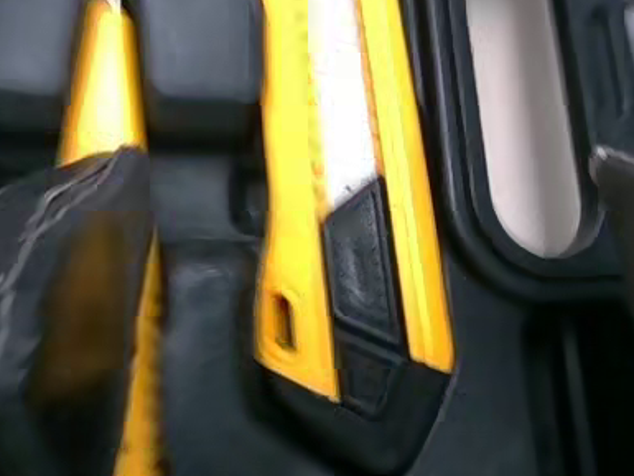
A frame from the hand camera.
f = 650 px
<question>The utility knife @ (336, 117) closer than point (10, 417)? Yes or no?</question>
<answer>No</answer>
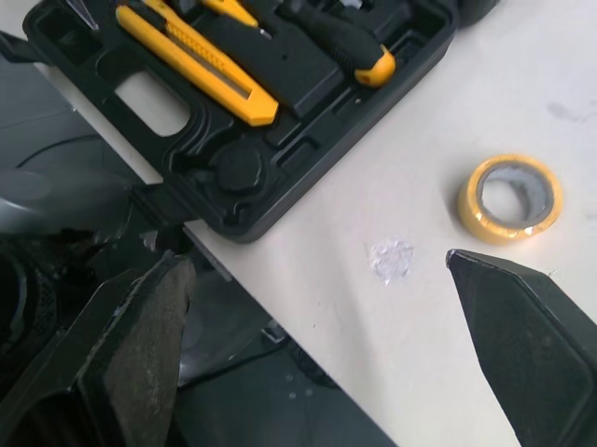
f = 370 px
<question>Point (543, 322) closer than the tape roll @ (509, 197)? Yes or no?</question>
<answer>Yes</answer>
